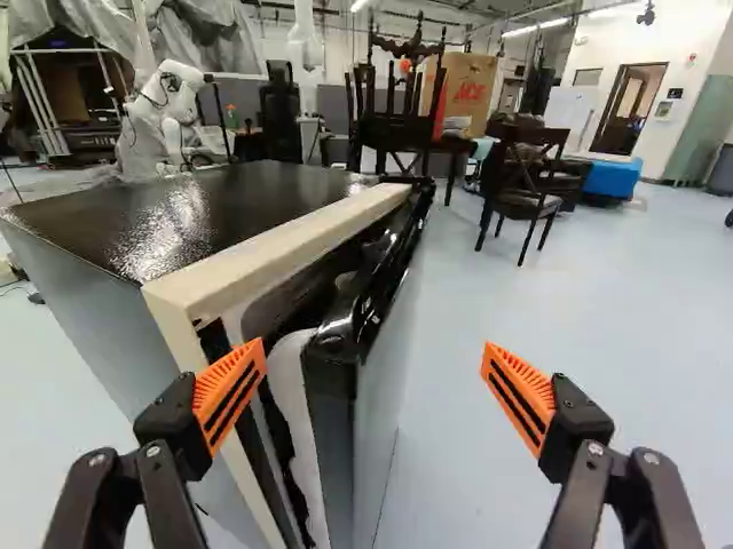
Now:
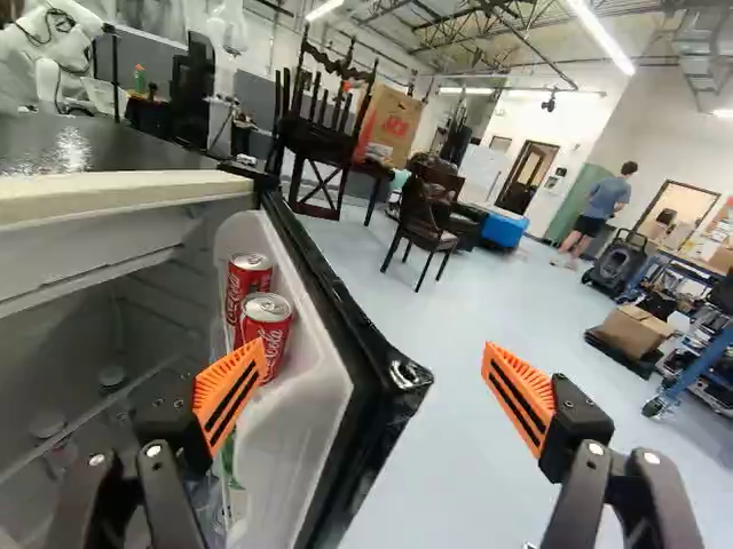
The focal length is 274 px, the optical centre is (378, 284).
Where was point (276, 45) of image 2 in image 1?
[327, 48]
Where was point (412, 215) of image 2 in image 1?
[505, 184]
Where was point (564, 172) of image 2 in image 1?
[679, 92]
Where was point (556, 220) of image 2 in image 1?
[676, 153]
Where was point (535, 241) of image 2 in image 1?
[653, 185]
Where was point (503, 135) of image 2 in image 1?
[589, 66]
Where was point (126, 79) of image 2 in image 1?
[226, 120]
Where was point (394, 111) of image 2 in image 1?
[466, 76]
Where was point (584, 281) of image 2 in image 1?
[729, 224]
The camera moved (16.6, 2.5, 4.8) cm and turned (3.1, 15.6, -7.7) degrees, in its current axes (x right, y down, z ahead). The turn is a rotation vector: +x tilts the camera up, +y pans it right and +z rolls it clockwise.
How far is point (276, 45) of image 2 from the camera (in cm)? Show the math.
In image 1: (327, 48)
Lens distortion: small
With the camera's turn undone = (327, 48) rotated by (-3.1, -15.6, 7.7) degrees = (282, 47)
Disparity in x = 282 - 276 = 6 px, too small to triangulate
Depth by eye: about 599.2 cm
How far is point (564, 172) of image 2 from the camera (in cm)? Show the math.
In image 1: (679, 92)
Lens distortion: too large to triangulate
Depth by eye: about 611.5 cm
